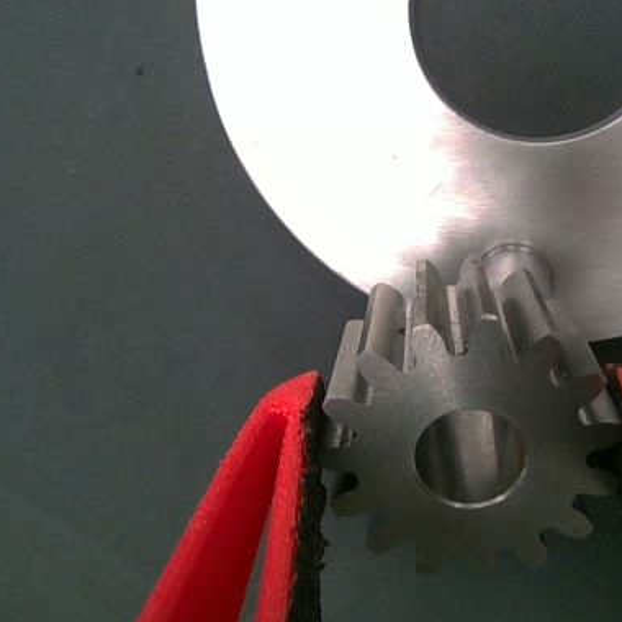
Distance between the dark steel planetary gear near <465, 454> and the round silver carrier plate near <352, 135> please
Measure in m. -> 0.070 metres.
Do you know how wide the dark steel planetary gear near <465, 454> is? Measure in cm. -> 3.8 centimetres.
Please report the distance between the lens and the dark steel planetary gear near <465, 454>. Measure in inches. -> 3.6 inches.
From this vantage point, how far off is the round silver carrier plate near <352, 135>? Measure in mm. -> 132 millimetres.
